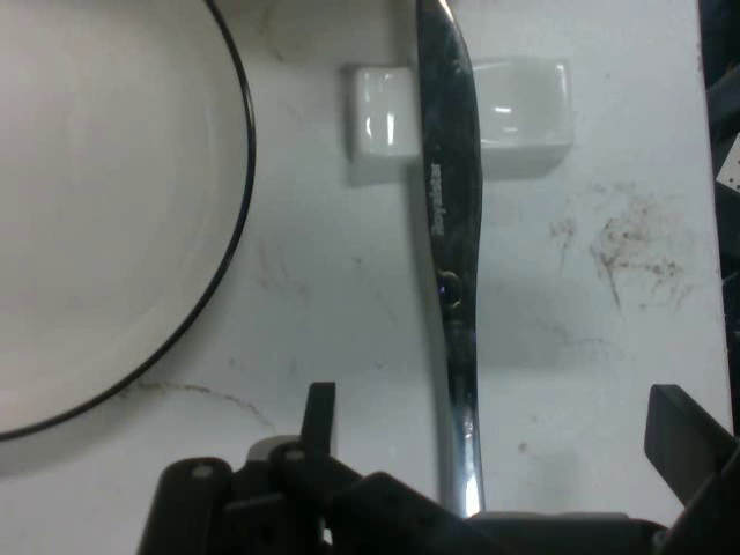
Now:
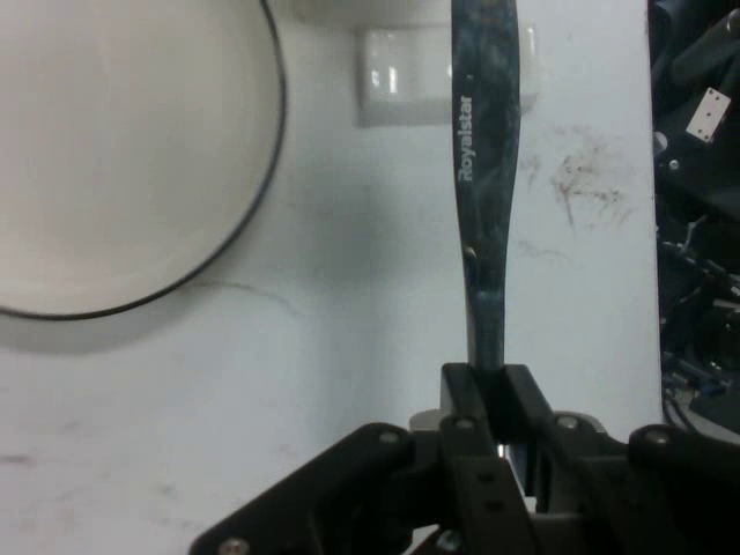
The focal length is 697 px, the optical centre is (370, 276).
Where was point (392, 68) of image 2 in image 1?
[390, 115]
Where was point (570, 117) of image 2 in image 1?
[611, 172]
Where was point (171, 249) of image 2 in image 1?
[109, 342]
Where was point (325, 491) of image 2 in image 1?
on the gripper
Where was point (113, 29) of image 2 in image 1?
[44, 70]
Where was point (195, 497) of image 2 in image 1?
out of view
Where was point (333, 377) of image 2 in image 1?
hidden
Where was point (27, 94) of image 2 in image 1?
out of view
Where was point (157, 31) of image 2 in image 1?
[98, 72]
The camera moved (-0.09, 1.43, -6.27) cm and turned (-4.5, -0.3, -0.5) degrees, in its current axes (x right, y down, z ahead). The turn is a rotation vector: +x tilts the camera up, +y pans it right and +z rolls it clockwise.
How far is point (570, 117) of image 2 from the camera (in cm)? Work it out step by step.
Same point in image 1: (611, 172)
Lens distortion: small
Without the rotation = (611, 172) rotated by (4.5, 0.3, 0.5) degrees = (620, 117)
Disparity in x = 620 - 570 = 50 px
Pixels from centre = 620 - 370 = 250 px
Depth = (focal length * move right - pixels from centre * move ahead) / disparity = (697 * (-0.09) - 250 * (-6.27)) / 50 = (-62.73 - (-1567.5)) / 50 = 1504.77 / 50 = 30.1 cm
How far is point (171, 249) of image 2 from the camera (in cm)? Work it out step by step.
Same point in image 1: (109, 342)
Lens distortion: small
Without the rotation = (109, 342) rotated by (4.5, 0.3, 0.5) degrees = (114, 285)
Disparity in x = 114 - 171 = -57 px
Pixels from centre = 114 - 370 = -256 px
Depth = (focal length * move right - pixels from centre * move ahead) / disparity = (697 * (-0.09) - (-256) * (-6.27)) / (-57) = (-62.73 - 1605.12) / (-57) = -1667.85 / (-57) = 29.3 cm
